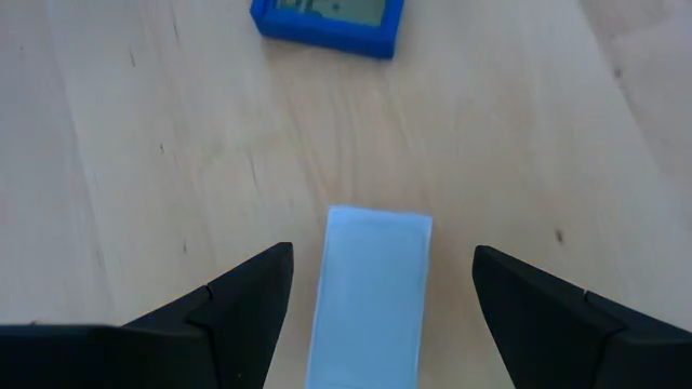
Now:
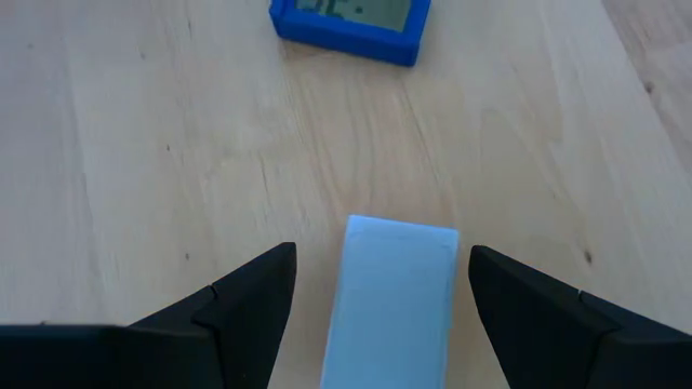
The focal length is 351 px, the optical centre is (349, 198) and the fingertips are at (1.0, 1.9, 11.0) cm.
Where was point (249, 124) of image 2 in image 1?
[237, 121]
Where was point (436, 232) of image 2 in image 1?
[412, 220]
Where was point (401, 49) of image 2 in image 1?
[378, 43]
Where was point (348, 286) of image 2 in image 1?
[331, 277]
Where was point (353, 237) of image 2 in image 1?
[334, 228]
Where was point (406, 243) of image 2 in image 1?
[382, 232]
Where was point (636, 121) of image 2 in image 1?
[605, 107]
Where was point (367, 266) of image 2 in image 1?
[347, 254]
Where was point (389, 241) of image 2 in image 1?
[367, 231]
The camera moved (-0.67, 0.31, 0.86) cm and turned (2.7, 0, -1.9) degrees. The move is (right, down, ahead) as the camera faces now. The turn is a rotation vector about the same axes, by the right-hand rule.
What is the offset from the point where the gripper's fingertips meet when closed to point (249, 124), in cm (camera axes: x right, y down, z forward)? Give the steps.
In image 1: (237, 121)
Lens distortion: small
Without the rotation = (237, 121) rotated by (-2.7, 0, 1.9) degrees = (240, 135)
Disparity in y = 135 − 124 = 11 px
Pixels from centre = 135 − 198 = -63 px
Depth = (focal length × move down − pixels from centre × move ahead) / disparity = (351 × 0.31 − (-63) × 0.86) / 11 = (108.81 − (-54.18)) / 11 = 162.99 / 11 = 14.8 cm
Right of the camera = (x − centre x) × depth / focal length = (249 − 349) × 14.8 / 351 = -4.2 cm
Down from the camera = (y − centre y) × depth / focal length = (124 − 198) × 14.8 / 351 = -3.1 cm
Offset = (right, down, depth) − fingertips = (-4.2, -3.1, 14.8) − (1.0, 1.9, 11.0) = (-5.2, -5.0, 3.8) cm
Between the fingers? no
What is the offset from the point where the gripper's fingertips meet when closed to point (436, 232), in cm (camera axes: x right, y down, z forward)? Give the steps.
In image 1: (412, 220)
Lens distortion: small
Without the rotation = (412, 220) rotated by (-2.7, 0, 1.9) degrees = (411, 239)
Disparity in x = 411 − 436 = -25 px
Pixels from centre = 411 − 349 = 62 px
Depth = (focal length × move right − pixels from centre × move ahead) / disparity = (351 × (-0.67) − 62 × 0.86) / (-25) = (-235.17 − 53.32) / (-25) = -288.49 / (-25) = 11.5 cm
Right of the camera = (x − centre x) × depth / focal length = (436 − 349) × 11.5 / 351 = 2.9 cm
Down from the camera = (y − centre y) × depth / focal length = (232 − 198) × 11.5 / 351 = 1.1 cm
Offset = (right, down, depth) − fingertips = (2.9, 1.1, 11.5) − (1.0, 1.9, 11.0) = (1.9, -0.8, 0.5) cm
Between the fingers? maybe
